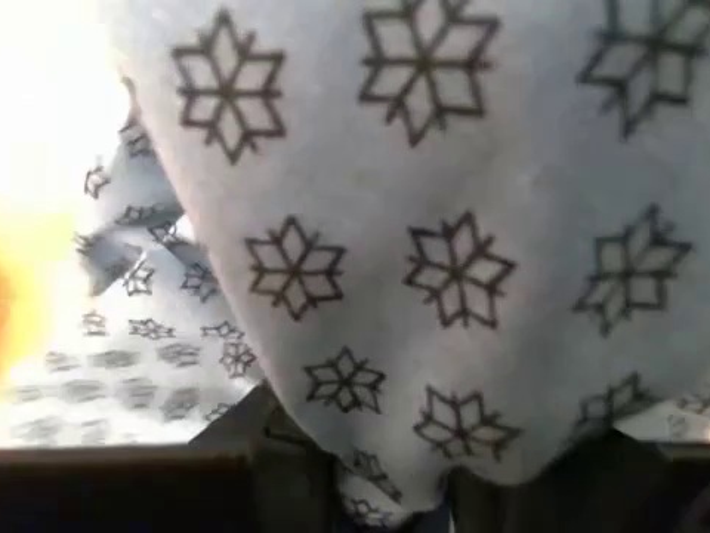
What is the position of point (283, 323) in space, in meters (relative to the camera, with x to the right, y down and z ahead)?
(-0.009, 0.007, 0.063)

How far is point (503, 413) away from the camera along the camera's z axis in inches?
2.32

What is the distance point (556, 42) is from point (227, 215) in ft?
0.131

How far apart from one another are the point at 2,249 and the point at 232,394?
0.167 m

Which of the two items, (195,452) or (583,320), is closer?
(195,452)

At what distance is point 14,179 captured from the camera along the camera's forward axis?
220 mm

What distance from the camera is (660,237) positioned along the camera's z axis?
0.171 ft

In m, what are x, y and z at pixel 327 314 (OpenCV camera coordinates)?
(-0.004, 0.006, 0.062)

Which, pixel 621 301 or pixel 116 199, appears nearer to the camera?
pixel 621 301

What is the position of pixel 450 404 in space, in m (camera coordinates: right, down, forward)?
(0.012, 0.017, 0.061)

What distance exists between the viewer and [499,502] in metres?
0.067

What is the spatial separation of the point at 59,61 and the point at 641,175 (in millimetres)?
233

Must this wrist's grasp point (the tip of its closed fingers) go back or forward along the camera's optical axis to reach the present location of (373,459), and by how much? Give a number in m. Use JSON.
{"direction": "back", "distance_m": 0.042}

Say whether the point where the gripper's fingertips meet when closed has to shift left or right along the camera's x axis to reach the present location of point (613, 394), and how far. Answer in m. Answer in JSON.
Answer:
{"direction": "right", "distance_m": 0.023}

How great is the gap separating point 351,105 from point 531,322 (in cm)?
3.2

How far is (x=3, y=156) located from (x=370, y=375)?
23.9 cm

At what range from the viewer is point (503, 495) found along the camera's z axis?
65mm

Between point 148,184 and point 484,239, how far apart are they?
0.386 feet

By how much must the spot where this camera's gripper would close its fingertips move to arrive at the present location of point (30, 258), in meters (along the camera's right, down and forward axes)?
(-0.164, -0.022, 0.116)

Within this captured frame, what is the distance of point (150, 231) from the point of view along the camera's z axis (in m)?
0.144

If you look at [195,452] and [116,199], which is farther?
[116,199]

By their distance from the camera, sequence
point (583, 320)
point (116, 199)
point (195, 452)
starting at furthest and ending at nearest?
point (116, 199), point (583, 320), point (195, 452)

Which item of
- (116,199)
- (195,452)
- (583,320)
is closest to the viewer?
(195,452)

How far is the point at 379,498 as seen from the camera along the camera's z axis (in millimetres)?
76

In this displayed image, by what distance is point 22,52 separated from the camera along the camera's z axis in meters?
0.207

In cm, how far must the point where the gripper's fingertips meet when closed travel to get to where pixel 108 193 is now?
9.7

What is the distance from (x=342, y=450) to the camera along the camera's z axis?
69 mm
